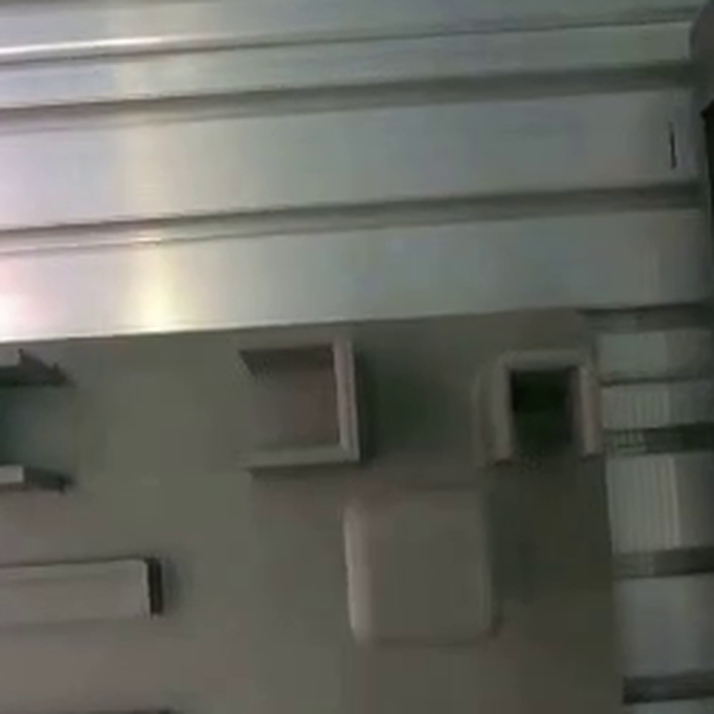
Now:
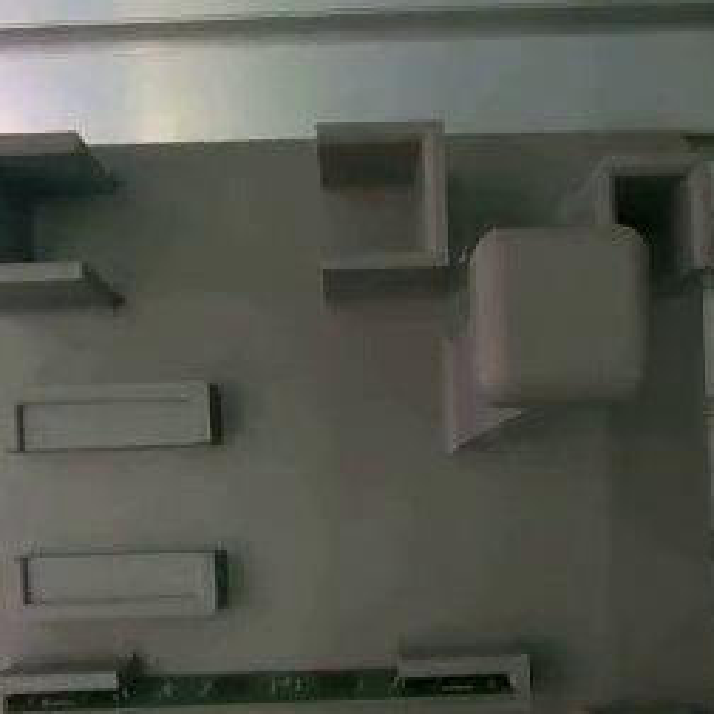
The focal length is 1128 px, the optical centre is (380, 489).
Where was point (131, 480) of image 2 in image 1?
[80, 649]
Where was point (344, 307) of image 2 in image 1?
[270, 488]
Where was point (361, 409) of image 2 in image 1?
[291, 578]
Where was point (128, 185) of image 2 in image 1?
[73, 377]
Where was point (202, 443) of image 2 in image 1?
[143, 615]
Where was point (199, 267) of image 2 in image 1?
[139, 451]
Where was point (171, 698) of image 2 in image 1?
out of view
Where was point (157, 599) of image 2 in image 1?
out of view
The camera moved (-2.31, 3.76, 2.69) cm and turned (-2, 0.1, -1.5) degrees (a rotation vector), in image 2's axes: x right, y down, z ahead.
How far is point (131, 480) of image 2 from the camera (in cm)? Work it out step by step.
In image 1: (80, 649)
Lens distortion: small
With the camera's turn undone = (80, 649) rotated by (2, -0.1, 1.5) degrees = (76, 601)
Shift in y = 601 - 480 = 121 px
Pixels from centre = 601 - 489 = 112 px
Depth = (focal length × move down - pixels from centre × move ahead) / shift = (1128 × 3.76 - 112 × 2.69) / 121 = (4241.28 - 301.28) / 121 = 3940 / 121 = 32.6 cm
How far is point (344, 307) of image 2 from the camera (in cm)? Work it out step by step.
In image 1: (270, 488)
Lens distortion: small
With the camera's turn undone = (270, 488) rotated by (2, -0.1, 1.5) degrees = (269, 446)
Shift in y = 446 - 307 = 139 px
Pixels from centre = 446 - 489 = -43 px
Depth = (focal length × move down - pixels from centre × move ahead) / shift = (1128 × 3.76 - (-43) × 2.69) / 139 = (4241.28 - (-115.67)) / 139 = 4356.95 / 139 = 31.3 cm
